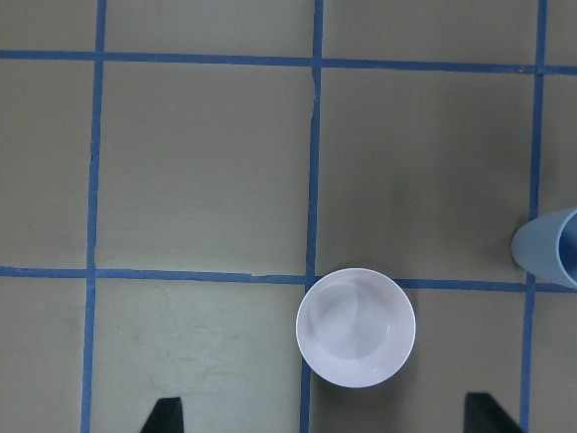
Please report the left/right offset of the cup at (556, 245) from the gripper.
Right by 22.2 cm.
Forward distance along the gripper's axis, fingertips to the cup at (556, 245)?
24.6 cm.
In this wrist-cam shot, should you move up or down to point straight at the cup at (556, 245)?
Up.
